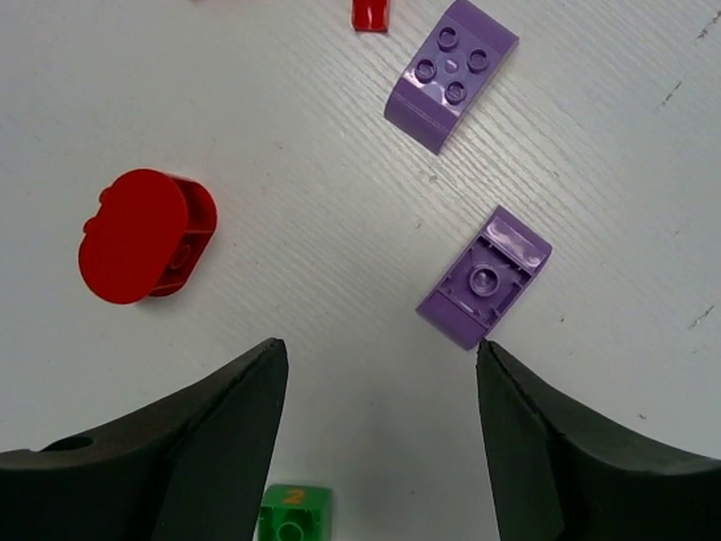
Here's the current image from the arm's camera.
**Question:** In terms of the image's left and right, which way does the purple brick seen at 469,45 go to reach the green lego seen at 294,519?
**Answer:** Left

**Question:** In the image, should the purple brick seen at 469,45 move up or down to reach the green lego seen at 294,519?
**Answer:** Down

